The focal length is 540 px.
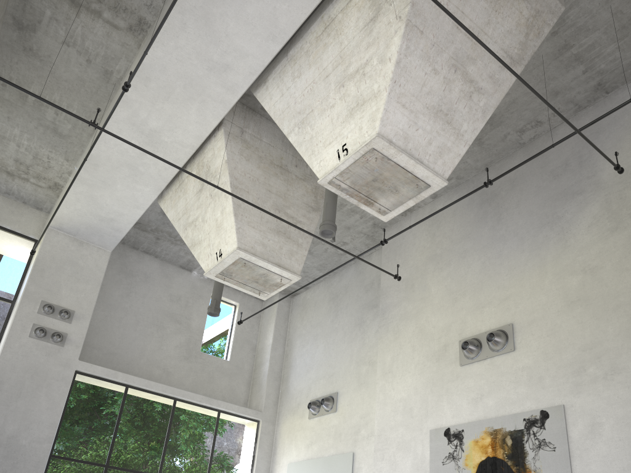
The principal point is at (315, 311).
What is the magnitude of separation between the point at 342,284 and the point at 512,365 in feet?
19.9

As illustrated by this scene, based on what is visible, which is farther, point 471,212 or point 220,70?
point 471,212

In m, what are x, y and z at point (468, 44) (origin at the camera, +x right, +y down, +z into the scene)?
(1.75, -3.05, 6.18)

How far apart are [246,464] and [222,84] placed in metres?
28.3

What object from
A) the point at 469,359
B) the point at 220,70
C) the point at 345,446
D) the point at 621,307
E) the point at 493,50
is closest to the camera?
the point at 493,50

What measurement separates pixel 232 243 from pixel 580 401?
539 cm

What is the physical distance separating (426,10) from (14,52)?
22.0 feet

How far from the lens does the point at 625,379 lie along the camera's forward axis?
22.0ft

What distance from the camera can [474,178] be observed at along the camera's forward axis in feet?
33.5

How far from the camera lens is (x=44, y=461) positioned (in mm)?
10344

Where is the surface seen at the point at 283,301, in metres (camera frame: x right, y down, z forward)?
(-0.89, -0.29, 15.17)

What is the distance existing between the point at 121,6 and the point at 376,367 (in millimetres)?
7757

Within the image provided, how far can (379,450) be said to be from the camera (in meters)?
9.78

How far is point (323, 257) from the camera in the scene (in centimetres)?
1332

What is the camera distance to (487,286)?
356 inches

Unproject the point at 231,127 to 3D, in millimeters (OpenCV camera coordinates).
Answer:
(-1374, -3017, 8844)

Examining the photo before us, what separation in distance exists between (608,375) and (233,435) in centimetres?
3572

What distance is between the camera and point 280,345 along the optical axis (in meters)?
14.6

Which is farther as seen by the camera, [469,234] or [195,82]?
[469,234]

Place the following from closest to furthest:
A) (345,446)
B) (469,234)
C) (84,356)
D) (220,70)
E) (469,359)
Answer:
(220,70) → (469,359) → (469,234) → (345,446) → (84,356)

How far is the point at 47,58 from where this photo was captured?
28.6 ft

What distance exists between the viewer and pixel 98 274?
12.1 meters
